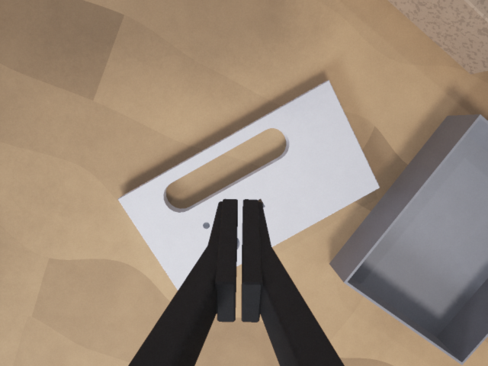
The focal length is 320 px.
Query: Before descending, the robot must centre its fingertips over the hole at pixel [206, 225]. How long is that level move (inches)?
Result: 1.4
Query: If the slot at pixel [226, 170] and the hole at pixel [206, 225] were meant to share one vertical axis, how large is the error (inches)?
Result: 1.5
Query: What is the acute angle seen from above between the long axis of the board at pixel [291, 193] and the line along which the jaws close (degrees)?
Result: 30
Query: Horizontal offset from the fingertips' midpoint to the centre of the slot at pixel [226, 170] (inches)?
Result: 0.3
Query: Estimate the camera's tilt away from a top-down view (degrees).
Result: 11
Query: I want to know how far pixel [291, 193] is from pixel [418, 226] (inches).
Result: 3.9
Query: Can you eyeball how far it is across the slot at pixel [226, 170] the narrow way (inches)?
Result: 0.8
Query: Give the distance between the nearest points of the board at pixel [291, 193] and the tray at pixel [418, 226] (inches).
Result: 0.4
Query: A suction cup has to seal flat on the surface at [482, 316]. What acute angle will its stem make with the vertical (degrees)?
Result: 90
